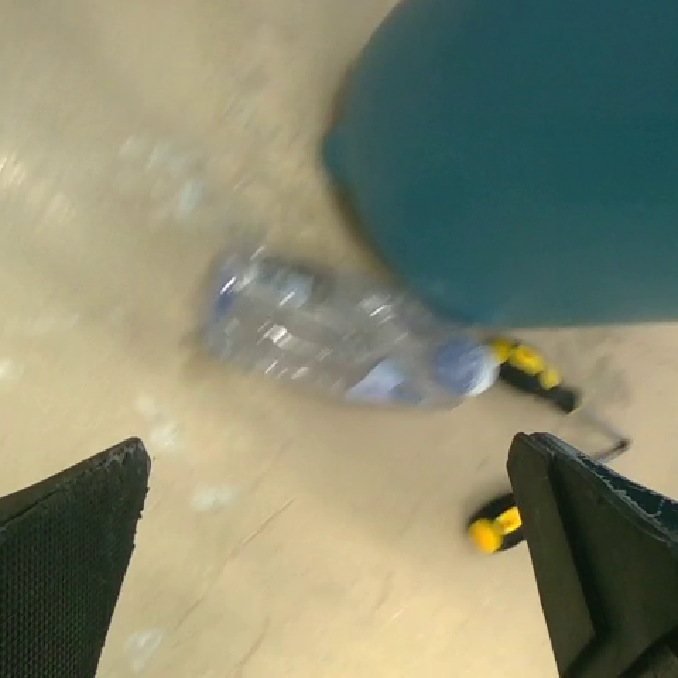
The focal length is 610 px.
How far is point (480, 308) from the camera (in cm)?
32.6
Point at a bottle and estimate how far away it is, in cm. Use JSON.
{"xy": [315, 325], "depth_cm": 29.2}
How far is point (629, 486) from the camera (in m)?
0.107
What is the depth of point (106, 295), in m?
0.268
